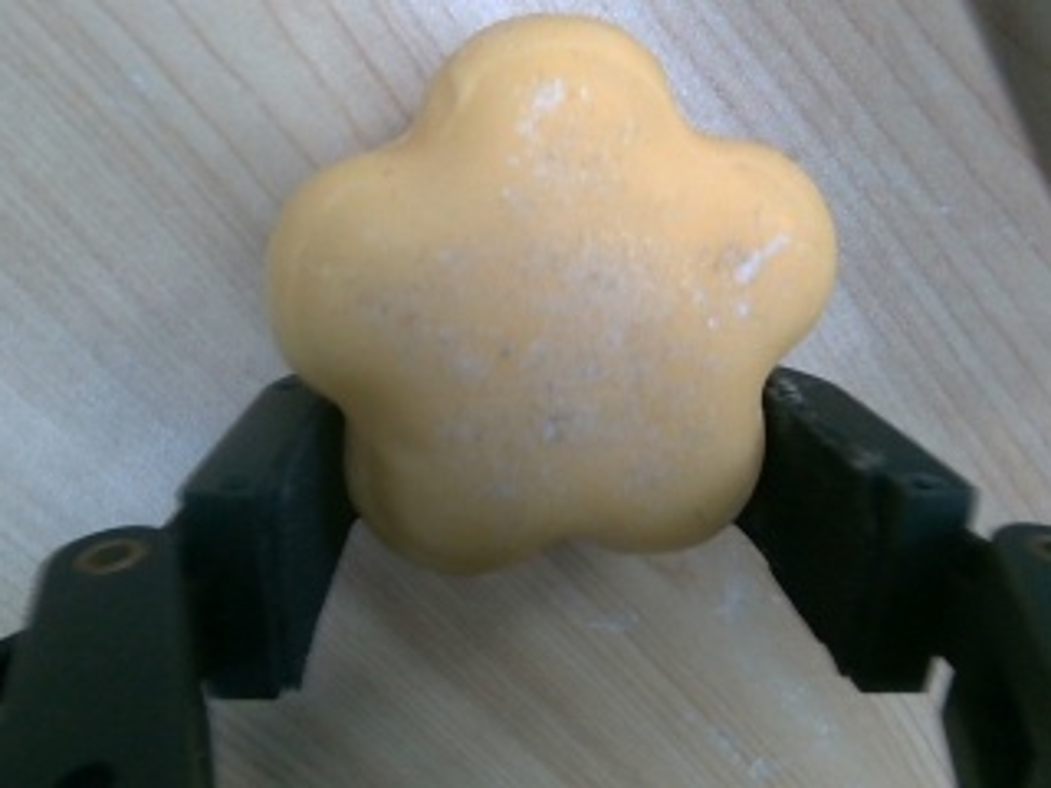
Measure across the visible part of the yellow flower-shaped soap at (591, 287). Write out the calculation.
True span ~ 5.7 cm
Edges: (353, 495), (754, 146)
Apparent span = sqrt((754 - 353)**2 + (495 - 146)**2) = 532 px
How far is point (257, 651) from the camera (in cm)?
6.9
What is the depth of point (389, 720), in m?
0.12
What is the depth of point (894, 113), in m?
0.11
